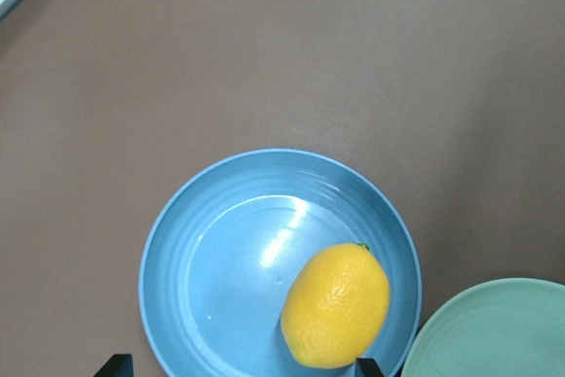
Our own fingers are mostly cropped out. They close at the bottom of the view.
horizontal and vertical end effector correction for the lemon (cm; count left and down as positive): -5, -2
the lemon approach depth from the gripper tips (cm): 6
